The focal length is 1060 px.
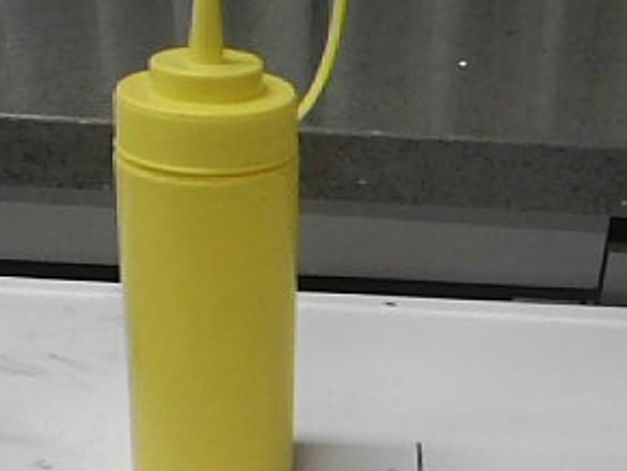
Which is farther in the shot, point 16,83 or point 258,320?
point 16,83

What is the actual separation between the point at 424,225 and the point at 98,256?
0.608ft

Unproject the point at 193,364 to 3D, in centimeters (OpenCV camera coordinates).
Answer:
(-4.2, 4.5, 37.1)

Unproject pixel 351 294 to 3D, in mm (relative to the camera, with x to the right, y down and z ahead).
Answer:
(21, 34, 601)

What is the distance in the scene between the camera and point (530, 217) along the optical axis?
0.579 m

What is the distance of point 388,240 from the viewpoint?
59.1cm

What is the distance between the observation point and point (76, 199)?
0.592m

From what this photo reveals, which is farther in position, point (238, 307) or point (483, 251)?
point (483, 251)

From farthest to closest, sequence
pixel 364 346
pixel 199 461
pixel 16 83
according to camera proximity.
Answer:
1. pixel 16 83
2. pixel 364 346
3. pixel 199 461

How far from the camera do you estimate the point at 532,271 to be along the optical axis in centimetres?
59.3

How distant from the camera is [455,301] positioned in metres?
0.591

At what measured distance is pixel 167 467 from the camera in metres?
0.390

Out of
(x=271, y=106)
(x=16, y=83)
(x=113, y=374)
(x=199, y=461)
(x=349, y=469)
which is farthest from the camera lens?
(x=16, y=83)

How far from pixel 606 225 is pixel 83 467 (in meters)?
0.308

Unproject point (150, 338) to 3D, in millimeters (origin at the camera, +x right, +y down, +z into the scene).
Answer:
(-57, 36, 370)

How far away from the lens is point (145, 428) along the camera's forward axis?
387mm

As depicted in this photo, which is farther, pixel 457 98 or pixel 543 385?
pixel 457 98

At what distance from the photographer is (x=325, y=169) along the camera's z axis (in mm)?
572

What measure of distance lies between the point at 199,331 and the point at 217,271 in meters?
0.024

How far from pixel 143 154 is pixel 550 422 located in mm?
238

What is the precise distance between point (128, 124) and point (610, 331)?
0.320 metres

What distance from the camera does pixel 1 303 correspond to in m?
0.575

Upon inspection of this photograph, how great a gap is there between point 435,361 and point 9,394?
204 mm
